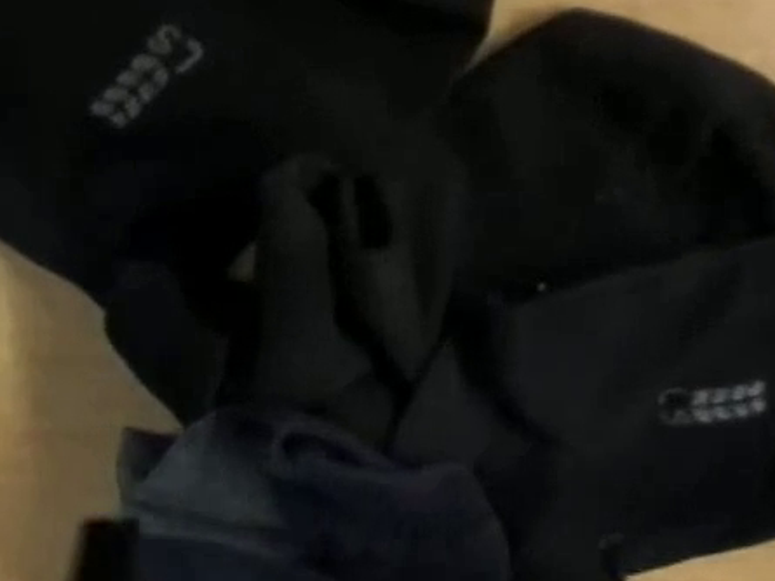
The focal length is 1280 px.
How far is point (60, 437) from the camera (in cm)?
30.1
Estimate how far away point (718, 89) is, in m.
0.246
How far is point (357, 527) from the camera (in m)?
0.238
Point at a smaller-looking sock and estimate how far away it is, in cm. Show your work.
Location: (634, 143)
Opposite edges: (594, 13), (650, 264)
Apparent size = √((650 − 594)² + (264 − 13)²) = 257 px
Real size ≈ 5.0 cm
Depth = focal length × real size / apparent size = 1280 × 5.0 / 257 = 24.9 cm
